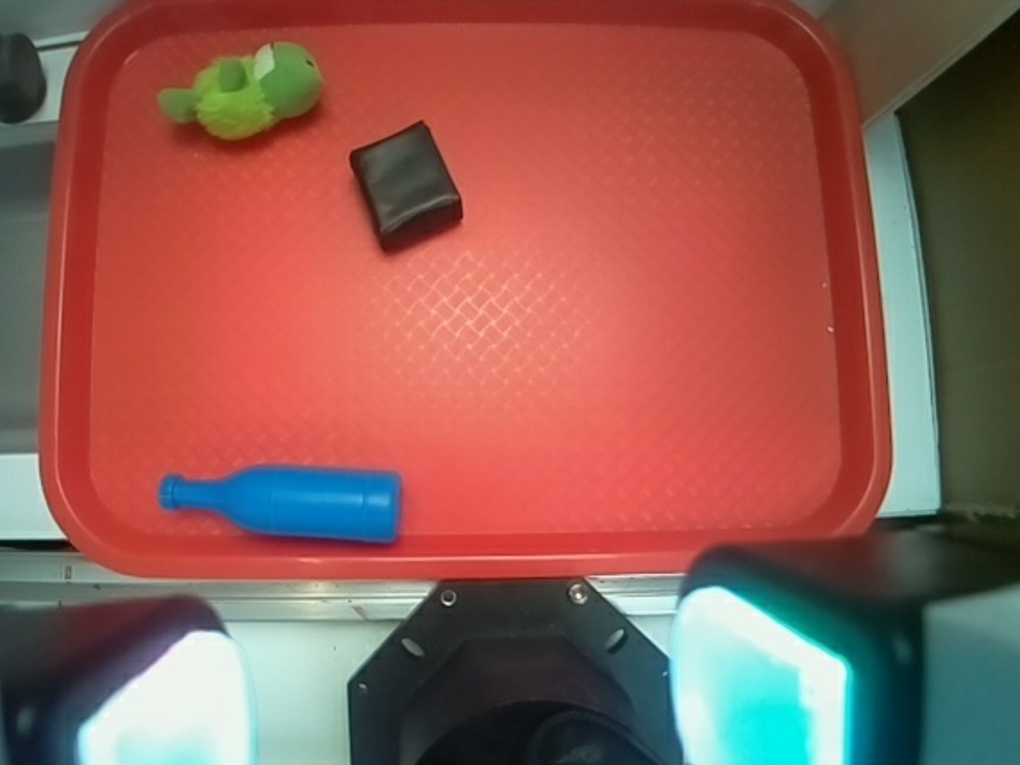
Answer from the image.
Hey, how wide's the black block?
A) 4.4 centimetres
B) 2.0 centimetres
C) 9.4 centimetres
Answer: A)
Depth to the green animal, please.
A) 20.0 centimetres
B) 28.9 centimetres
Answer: B)
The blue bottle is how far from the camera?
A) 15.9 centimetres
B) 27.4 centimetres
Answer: B)
